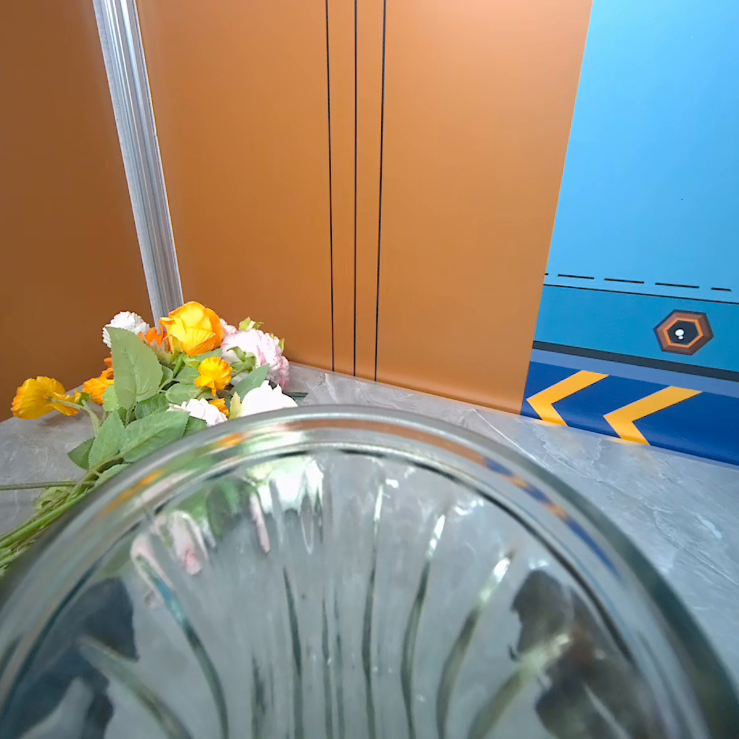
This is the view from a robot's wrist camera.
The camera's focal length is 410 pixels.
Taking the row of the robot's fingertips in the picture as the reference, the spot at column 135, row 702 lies below it.
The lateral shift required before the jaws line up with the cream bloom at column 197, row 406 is 12.6 centimeters to the left.
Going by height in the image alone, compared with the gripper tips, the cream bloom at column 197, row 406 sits higher.
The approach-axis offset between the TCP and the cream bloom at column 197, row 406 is 27.2 centimeters.
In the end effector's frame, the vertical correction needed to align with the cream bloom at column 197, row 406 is 12.6 centimeters down.
